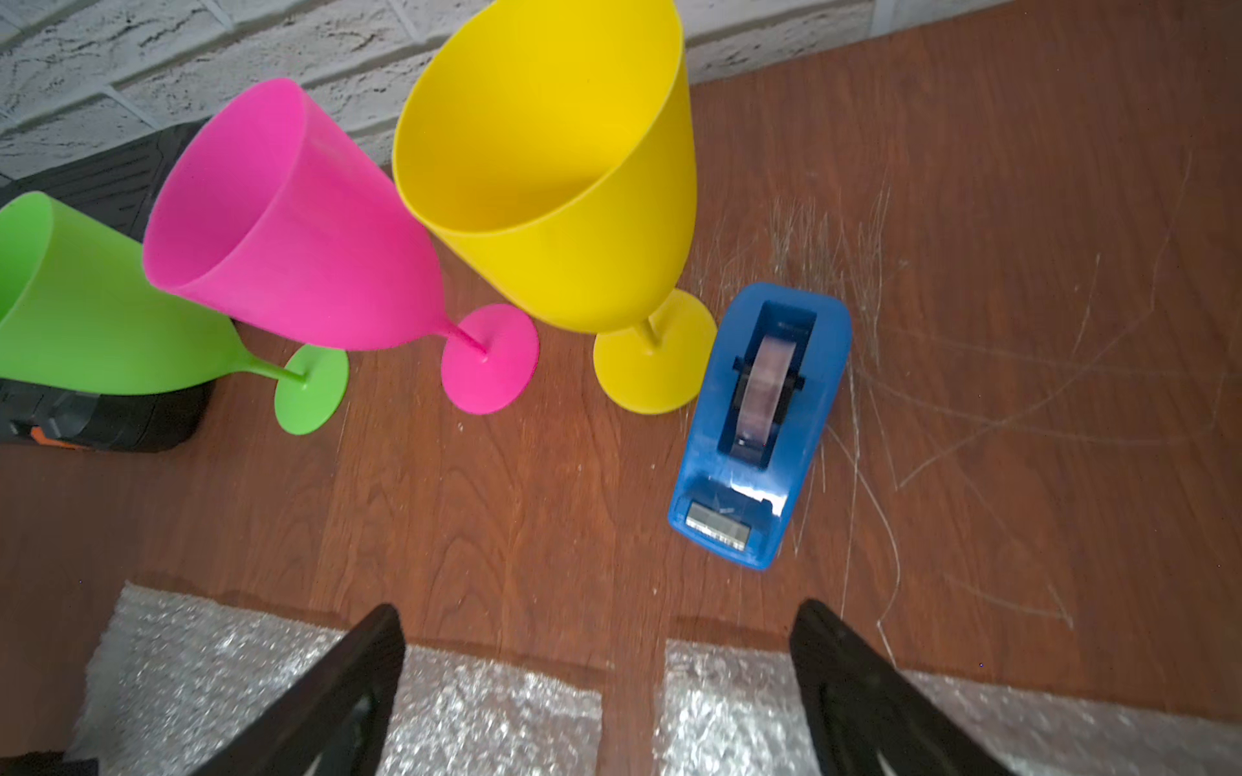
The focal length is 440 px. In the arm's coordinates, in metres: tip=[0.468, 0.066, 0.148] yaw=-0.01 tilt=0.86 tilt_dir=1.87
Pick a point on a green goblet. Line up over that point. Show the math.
Green goblet: at (88, 317)
Spot straight below the gripper: (692, 585)
Error right in the image ≈ -0.251 m
Error up in the image ≈ 0.106 m
Image right, in the arm's axes = (cos(yaw), sin(yaw)) = (cos(-0.01), sin(-0.01)) = (1.000, -0.010)
Image up, in the arm's axes = (-sin(yaw), cos(yaw)) = (0.010, 1.000)
Move = error right · image right + error up · image up = -0.251 · (1.000, -0.010) + 0.106 · (0.010, 1.000) = (-0.250, 0.109) m
Target = tip + move = (0.468, 0.066) + (-0.250, 0.109) = (0.218, 0.175) m
Distance to move = √((-0.250)² + 0.109²) = 0.273 m
Lined up before moving (within 0.02 m)? 0.273 ≥ 0.02, so no
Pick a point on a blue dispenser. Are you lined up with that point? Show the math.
Blue dispenser: at (759, 430)
Spot straight below the gripper: (692, 585)
Error right in the image ≈ 0.038 m
Error up in the image ≈ 0.059 m
Image right, in the arm's axes = (cos(yaw), sin(yaw)) = (cos(-0.01), sin(-0.01)) = (1.000, -0.010)
Image up, in the arm's axes = (-sin(yaw), cos(yaw)) = (0.010, 1.000)
Move = error right · image right + error up · image up = 0.038 · (1.000, -0.010) + 0.059 · (0.010, 1.000) = (0.039, 0.059) m
Target = tip + move = (0.468, 0.066) + (0.039, 0.059) = (0.507, 0.125) m
Distance to move = √(0.039² + 0.059²) = 0.071 m
Lined up (within 0.02 m)? 0.071 ≥ 0.02, so no
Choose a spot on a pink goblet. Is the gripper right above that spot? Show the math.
Pink goblet: at (297, 222)
Spot straight below the gripper: (692, 585)
Error right in the image ≈ -0.100 m
Error up in the image ≈ 0.108 m
Image right, in the arm's axes = (cos(yaw), sin(yaw)) = (cos(-0.01), sin(-0.01)) = (1.000, -0.010)
Image up, in the arm's axes = (-sin(yaw), cos(yaw)) = (0.010, 1.000)
Move = error right · image right + error up · image up = -0.100 · (1.000, -0.010) + 0.108 · (0.010, 1.000) = (-0.099, 0.109) m
Target = tip + move = (0.468, 0.066) + (-0.099, 0.109) = (0.369, 0.175) m
Distance to move = √((-0.099)² + 0.109²) = 0.147 m
Lined up (within 0.02 m)? 0.147 ≥ 0.02, so no
